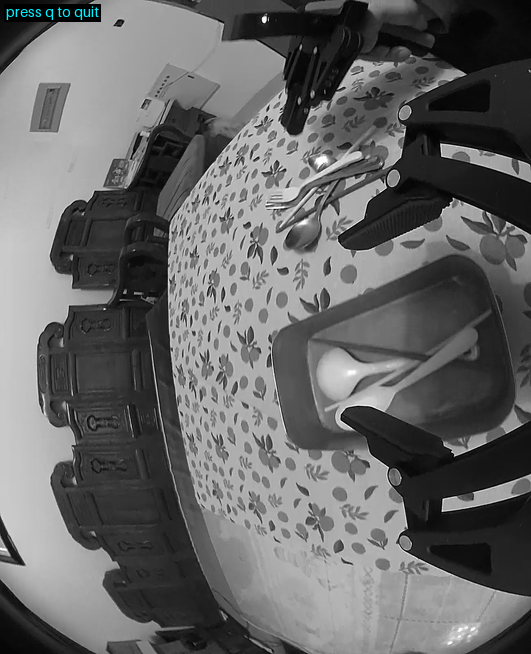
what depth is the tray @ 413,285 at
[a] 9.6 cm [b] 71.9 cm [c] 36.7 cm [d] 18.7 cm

d

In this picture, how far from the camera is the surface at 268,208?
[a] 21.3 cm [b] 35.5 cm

b

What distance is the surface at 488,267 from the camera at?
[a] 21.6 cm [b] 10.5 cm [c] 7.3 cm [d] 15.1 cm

d

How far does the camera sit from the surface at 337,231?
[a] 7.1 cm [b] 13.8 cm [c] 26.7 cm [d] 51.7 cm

c

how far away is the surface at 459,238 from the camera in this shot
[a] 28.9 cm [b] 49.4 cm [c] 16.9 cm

c

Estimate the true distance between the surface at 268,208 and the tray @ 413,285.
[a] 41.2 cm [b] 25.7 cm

b

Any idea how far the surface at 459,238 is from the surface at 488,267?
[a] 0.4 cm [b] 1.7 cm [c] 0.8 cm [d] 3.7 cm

d

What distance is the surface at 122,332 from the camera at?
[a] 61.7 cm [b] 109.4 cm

b

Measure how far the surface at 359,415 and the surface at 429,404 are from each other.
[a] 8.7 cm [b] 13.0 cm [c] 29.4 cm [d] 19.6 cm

b

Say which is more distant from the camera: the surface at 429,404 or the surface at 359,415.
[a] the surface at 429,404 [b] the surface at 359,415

a

